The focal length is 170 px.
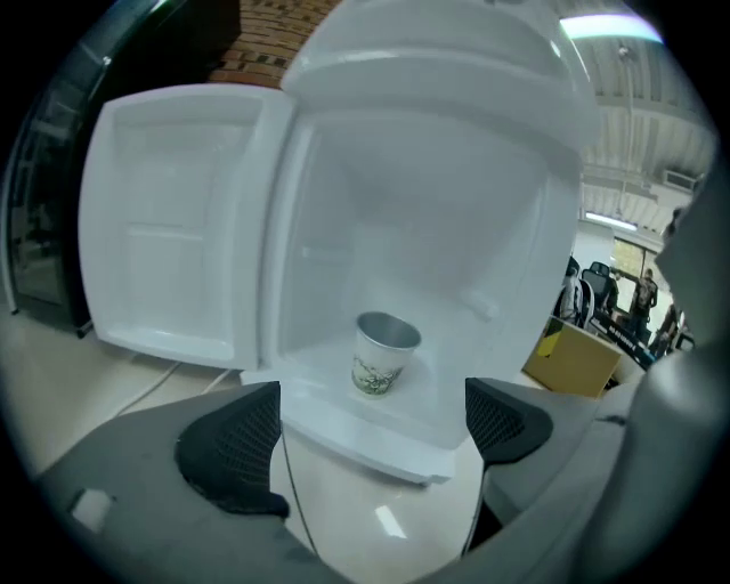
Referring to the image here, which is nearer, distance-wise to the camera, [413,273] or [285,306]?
[285,306]

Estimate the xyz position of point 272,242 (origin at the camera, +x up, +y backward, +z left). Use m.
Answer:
(0.051, -0.155, 0.095)

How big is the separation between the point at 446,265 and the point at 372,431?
0.912 ft

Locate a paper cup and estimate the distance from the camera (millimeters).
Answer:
(384, 354), 149 millimeters

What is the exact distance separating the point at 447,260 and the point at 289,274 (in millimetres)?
258

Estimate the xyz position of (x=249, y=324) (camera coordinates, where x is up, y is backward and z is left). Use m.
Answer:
(-0.036, -0.174, 0.137)

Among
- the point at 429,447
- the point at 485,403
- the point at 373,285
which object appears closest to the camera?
the point at 485,403

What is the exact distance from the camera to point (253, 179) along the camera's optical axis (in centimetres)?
12.8

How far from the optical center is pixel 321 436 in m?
0.148

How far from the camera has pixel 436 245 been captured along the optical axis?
0.290 m

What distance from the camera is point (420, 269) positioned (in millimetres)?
312

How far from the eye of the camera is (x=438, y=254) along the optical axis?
0.965ft

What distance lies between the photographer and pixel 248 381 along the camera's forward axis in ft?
0.580

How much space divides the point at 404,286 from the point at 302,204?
231 mm

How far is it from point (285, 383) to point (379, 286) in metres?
0.233

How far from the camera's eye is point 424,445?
0.467 ft

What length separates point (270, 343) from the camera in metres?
0.189

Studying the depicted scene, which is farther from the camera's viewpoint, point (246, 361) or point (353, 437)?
point (246, 361)
